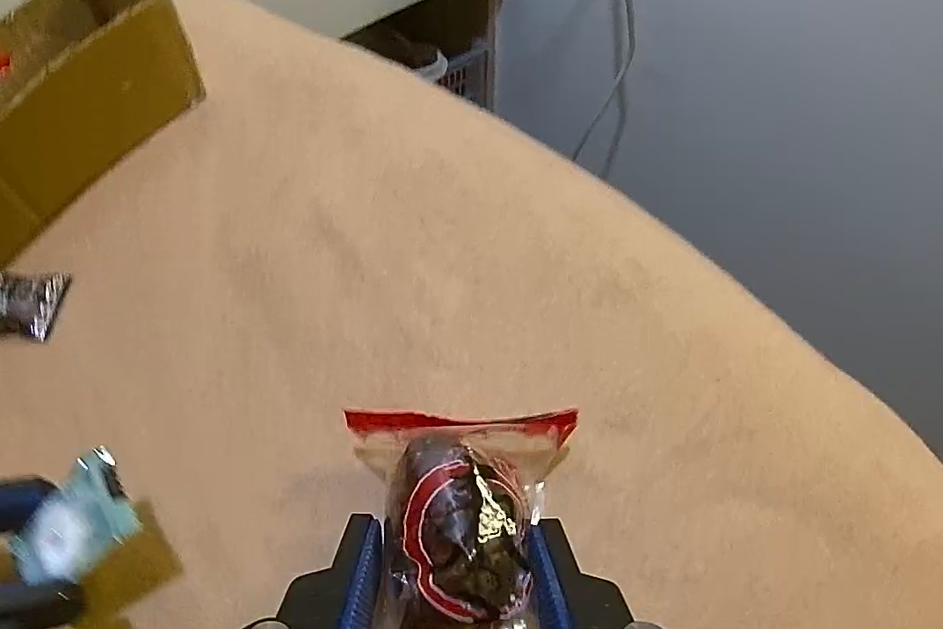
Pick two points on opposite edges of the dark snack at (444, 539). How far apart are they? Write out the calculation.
Real size ≈ 2.7 cm
Opposite edges: (389, 542), (526, 537)
Size in the image = √((526 - 389)² + (542 - 537)²) = 137 px
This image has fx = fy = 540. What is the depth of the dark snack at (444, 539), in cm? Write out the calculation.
Depth = focal length · real size / size in the image = 540 · 2.7 / 137 = 10.6 cm
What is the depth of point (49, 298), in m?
0.166
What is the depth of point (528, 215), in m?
0.170
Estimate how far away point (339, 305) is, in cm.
15.9
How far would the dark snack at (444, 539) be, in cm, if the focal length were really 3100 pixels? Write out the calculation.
Depth = focal length · real size / size in the image = 3100 · 2.7 / 137 = 61.1 cm
